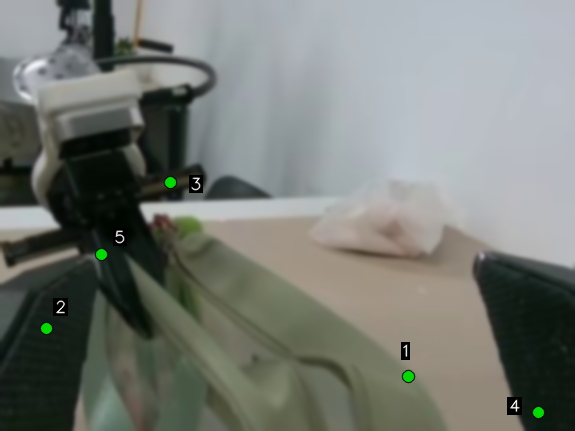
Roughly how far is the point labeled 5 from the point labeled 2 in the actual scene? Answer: 19.7 cm
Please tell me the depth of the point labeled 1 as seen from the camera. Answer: 19.5 cm
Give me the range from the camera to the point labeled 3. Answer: 30.7 cm
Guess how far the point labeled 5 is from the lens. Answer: 26.2 cm
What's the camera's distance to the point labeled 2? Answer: 7.5 cm
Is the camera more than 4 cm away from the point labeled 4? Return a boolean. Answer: true
